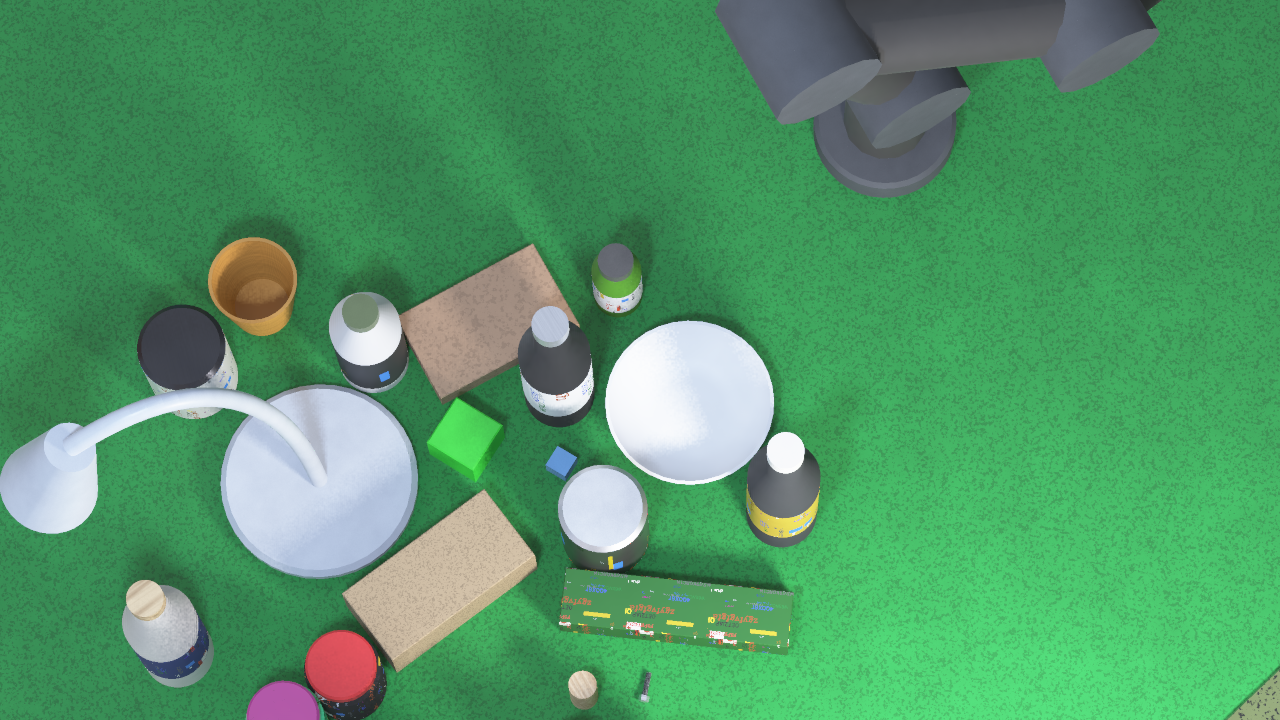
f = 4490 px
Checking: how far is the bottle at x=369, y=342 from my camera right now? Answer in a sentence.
That's 3.71 m.
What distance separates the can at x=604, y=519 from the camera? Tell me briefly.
Roughly 3.69 m from the viewpoint.
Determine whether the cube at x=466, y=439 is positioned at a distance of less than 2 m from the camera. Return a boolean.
False
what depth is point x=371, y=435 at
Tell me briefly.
Roughly 3.81 m from the viewpoint.
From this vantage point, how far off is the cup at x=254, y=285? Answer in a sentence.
It's 3.86 m away.
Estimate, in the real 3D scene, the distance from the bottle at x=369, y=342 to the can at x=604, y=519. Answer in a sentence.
It's about 0.24 m.
